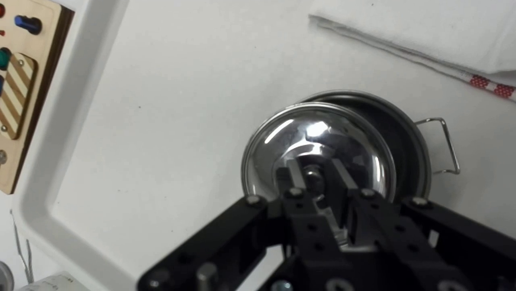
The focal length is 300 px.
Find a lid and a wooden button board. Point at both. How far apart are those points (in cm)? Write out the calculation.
Lid: at (316, 131), depth ≈ 17.8 cm
Wooden button board: at (34, 19), depth ≈ 27.6 cm
Offset in the image plane ≈ 26.6 cm
Depth offset = 27.6 − 17.8 = 9.8 cm
Total distance = √(offset in the image plane² + depth offset²) = √(26.6² + 9.8²) = 28.3 cm
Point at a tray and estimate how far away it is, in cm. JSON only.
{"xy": [203, 64], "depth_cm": 25.2}
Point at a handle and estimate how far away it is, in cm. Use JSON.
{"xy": [440, 119], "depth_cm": 19.7}
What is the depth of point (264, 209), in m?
0.12
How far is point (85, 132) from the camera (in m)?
0.30
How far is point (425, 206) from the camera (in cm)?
11.7
